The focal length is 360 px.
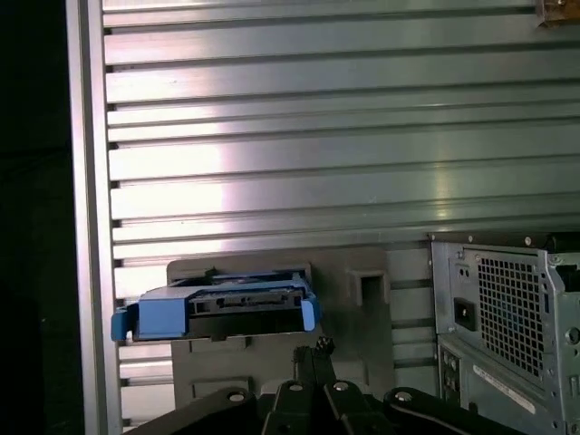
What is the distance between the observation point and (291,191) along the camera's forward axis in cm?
36.5

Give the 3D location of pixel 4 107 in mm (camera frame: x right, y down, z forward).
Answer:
(-950, -379, 1177)

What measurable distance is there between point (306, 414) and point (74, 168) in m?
0.362

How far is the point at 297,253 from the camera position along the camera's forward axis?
360mm

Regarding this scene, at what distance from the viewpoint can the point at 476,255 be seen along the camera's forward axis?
0.299 m

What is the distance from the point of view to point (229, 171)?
36.4 cm

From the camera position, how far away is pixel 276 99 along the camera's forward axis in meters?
0.367

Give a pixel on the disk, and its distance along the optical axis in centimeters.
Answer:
[240, 304], 20.8 centimeters

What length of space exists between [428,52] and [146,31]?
293 mm

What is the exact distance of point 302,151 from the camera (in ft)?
1.200

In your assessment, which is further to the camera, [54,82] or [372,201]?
[54,82]

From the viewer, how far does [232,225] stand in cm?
36.3

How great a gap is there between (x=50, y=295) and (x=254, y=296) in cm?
124.9

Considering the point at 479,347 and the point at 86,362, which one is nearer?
the point at 479,347

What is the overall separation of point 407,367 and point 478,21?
36.5 cm

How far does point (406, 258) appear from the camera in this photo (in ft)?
1.195

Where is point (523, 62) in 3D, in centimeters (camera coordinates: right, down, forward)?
(24.4, -16.7, 37.2)

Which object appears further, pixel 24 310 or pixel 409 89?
pixel 24 310
